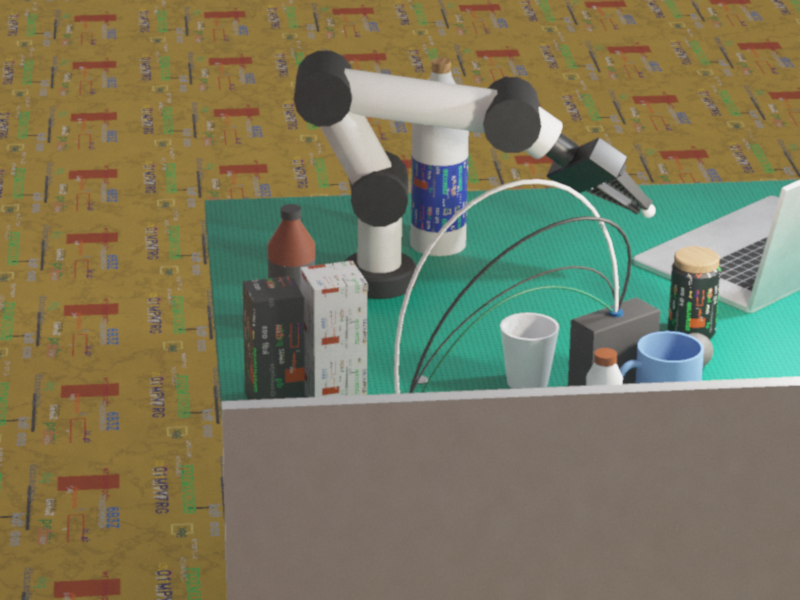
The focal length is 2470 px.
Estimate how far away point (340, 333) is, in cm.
339.7
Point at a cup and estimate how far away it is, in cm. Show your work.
Location: (528, 349)
Endpoints: (503, 351), (553, 351)
Size in the image = 553 - 503 = 50 px
Physical size ≈ 7.0 cm
Distance from the camera = focal length * physical size / size in the image = 2470 * 7.0 / 50 = 345.8 cm
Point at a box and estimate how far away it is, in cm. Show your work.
Location: (334, 330)
Endpoints: (304, 330), (366, 328)
Size in the image = sqrt((366 - 304)^2 + (330 - 328)^2) = 62 px
Physical size ≈ 8.6 cm
Distance from the camera = focal length * physical size / size in the image = 2470 * 8.6 / 62 = 342.6 cm
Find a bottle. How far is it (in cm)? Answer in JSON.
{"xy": [438, 180], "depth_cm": 383.9}
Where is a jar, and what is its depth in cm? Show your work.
Location: (694, 291)
Endpoints: (691, 333), (697, 246)
Size in the image = sqrt((697 - 691)^2 + (333 - 246)^2) = 87 px
Physical size ≈ 12.8 cm
Distance from the camera = focal length * physical size / size in the image = 2470 * 12.8 / 87 = 363.4 cm
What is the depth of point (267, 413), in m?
3.023
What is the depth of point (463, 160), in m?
3.845
